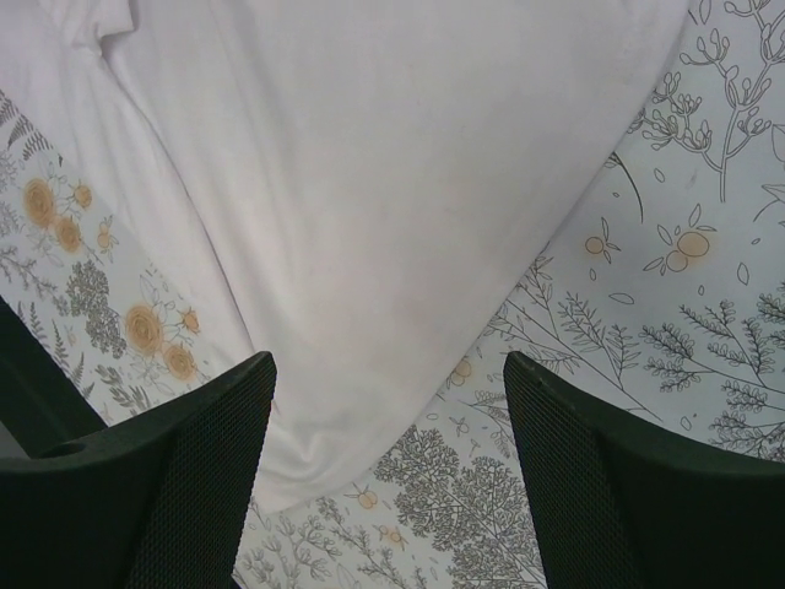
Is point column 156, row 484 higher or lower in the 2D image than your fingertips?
In the 2D image, point column 156, row 484 appears lower than the fingertips.

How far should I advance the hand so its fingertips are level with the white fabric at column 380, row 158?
Close to 15.5 centimetres.

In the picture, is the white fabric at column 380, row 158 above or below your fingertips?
In the picture, the white fabric at column 380, row 158 is above the fingertips.

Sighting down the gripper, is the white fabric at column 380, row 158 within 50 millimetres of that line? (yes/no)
Yes

